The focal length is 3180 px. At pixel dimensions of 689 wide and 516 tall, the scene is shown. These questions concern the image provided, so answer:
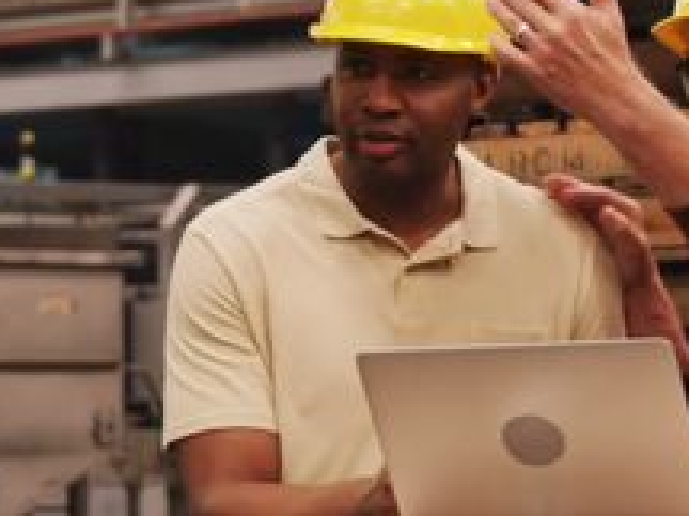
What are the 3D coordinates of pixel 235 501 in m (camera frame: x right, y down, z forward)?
(-0.14, 0.32, 4.19)

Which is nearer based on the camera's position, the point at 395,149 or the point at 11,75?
the point at 395,149

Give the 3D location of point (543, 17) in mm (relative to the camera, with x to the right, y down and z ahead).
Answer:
(247, -300, 3995)

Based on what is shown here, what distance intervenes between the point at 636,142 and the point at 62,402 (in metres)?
8.55

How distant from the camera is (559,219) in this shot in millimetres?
4504

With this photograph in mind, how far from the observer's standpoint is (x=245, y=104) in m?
26.3

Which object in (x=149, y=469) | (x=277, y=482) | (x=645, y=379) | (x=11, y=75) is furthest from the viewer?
(x=11, y=75)

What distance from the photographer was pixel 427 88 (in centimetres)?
435

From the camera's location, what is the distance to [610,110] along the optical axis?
397cm

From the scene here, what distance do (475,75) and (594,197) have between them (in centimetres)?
25

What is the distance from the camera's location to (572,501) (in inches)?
146

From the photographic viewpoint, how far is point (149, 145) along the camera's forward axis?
92.8 ft

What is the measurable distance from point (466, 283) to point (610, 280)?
235mm

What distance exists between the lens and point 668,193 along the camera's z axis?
3.96 meters

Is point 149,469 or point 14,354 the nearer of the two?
point 14,354

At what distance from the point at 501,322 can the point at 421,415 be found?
0.69 meters

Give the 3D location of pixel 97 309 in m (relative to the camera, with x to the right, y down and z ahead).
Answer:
(-0.96, 0.20, 12.36)

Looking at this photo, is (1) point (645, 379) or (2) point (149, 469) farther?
(2) point (149, 469)

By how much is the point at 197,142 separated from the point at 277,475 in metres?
24.7

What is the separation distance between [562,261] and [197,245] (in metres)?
0.52

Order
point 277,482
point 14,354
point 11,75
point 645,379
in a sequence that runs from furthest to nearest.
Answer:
point 11,75, point 14,354, point 277,482, point 645,379

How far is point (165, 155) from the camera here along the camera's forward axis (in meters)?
28.7

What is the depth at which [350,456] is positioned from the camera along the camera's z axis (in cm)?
427
